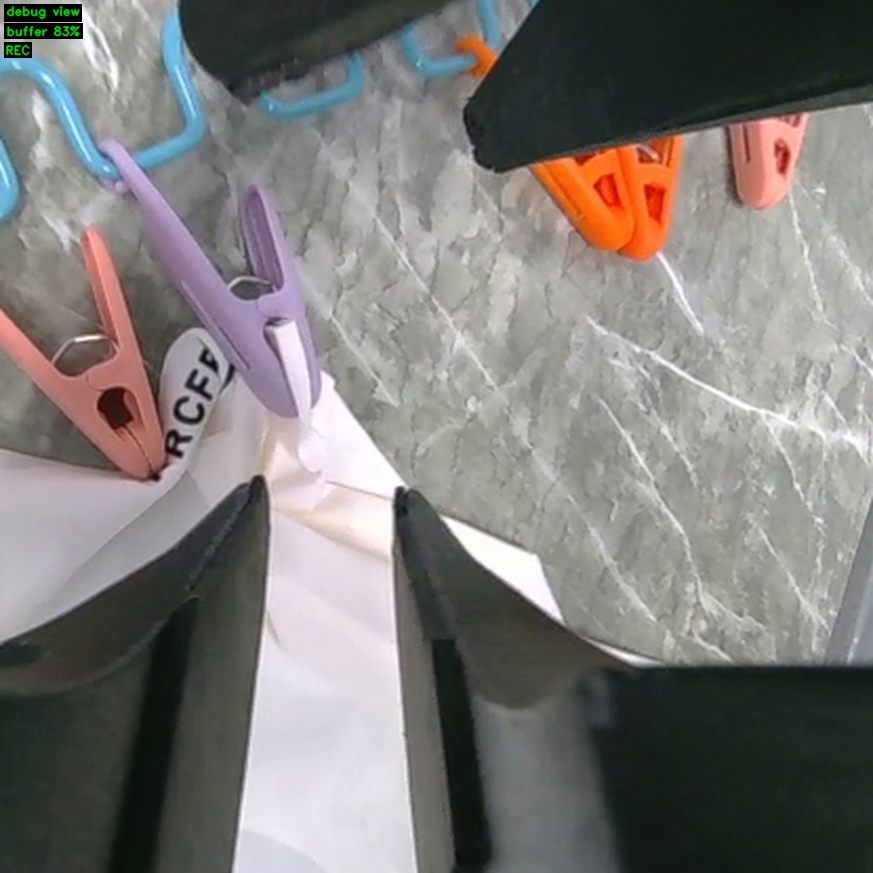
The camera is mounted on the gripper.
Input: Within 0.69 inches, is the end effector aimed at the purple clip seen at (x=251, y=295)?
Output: no
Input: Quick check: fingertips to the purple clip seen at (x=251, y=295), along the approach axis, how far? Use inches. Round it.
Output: 3
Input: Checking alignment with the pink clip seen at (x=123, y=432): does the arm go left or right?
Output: left
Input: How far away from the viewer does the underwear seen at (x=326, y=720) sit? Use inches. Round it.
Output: 9
